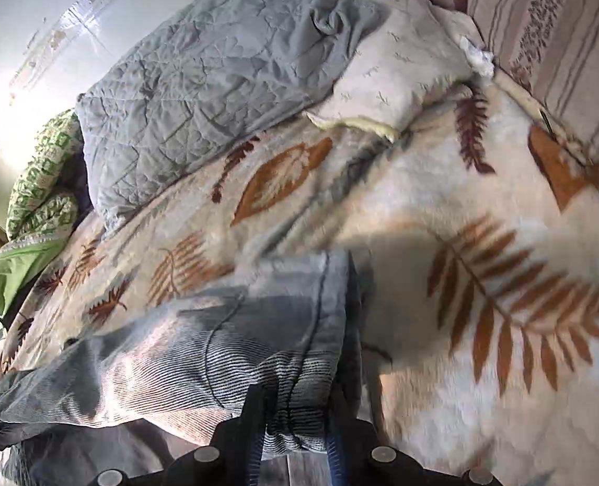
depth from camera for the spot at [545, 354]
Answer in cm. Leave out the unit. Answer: 15
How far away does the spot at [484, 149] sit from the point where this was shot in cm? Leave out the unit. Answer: 29
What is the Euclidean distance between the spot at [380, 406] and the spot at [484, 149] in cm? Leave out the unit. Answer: 27
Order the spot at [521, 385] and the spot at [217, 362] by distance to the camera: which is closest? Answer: spot at [217, 362]
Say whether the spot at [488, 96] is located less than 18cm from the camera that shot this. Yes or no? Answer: no
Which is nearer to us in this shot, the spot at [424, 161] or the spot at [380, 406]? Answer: spot at [380, 406]
